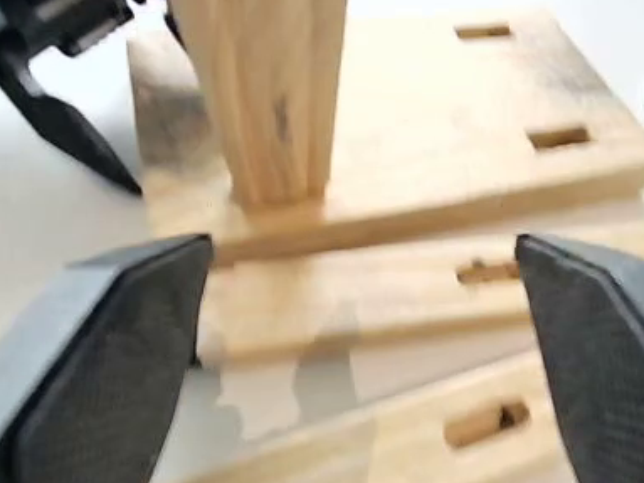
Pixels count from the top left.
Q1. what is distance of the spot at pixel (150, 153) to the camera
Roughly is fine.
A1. About 8 in.

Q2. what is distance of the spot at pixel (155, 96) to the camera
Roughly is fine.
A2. About 9 in.

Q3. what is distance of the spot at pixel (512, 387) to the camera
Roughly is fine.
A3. About 7 in.

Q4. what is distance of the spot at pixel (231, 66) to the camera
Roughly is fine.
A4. About 6 in.

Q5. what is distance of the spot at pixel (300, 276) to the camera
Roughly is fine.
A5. About 8 in.

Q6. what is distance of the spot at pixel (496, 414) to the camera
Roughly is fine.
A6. About 7 in.

